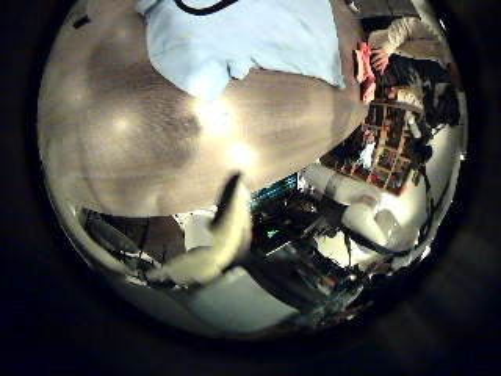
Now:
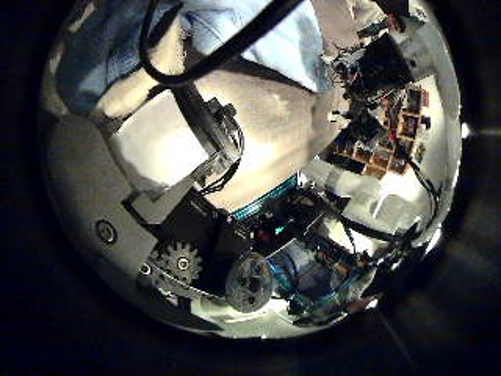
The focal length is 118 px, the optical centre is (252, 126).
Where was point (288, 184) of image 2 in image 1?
[288, 185]
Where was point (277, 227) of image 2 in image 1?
[271, 231]
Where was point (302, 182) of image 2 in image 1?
[302, 186]
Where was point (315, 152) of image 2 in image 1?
[318, 153]
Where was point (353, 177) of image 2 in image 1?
[353, 185]
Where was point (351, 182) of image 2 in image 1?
[351, 189]
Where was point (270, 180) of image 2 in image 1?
[274, 172]
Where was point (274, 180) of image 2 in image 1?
[278, 173]
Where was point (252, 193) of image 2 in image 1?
[255, 182]
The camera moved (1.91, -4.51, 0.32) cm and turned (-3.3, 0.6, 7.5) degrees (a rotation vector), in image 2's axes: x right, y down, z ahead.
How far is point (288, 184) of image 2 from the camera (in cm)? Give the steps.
In image 1: (288, 185)
Lens distortion: too large to triangulate
Depth by eye ≈ 44.5 cm
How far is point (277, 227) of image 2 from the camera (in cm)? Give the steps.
In image 1: (271, 231)
Lens distortion: too large to triangulate
Depth by eye ≈ 40.3 cm
